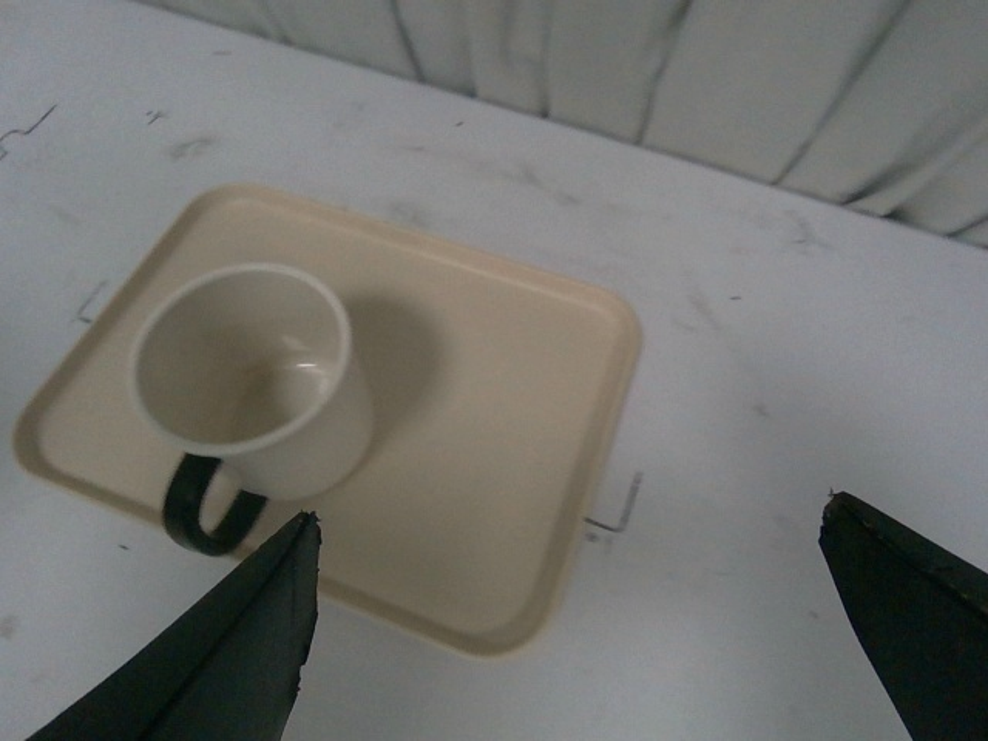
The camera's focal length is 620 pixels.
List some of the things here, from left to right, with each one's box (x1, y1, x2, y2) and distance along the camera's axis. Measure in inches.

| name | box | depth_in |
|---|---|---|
| beige tray | [15, 185, 641, 655] | 13.9 |
| white mug | [128, 262, 374, 554] | 13.5 |
| white curtain | [140, 0, 988, 245] | 13.3 |

